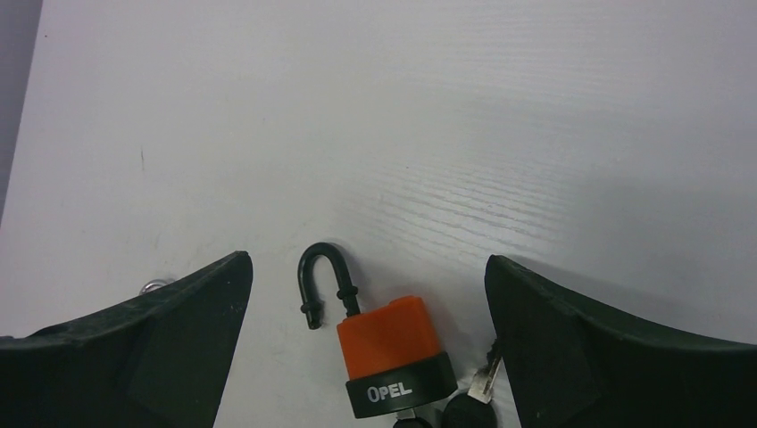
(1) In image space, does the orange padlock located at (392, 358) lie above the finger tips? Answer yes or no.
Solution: No
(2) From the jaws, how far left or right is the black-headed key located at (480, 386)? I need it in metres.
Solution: Right: 0.047 metres
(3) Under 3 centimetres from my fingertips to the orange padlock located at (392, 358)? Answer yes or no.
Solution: No
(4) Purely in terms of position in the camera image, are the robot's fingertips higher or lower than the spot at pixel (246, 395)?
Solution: Higher
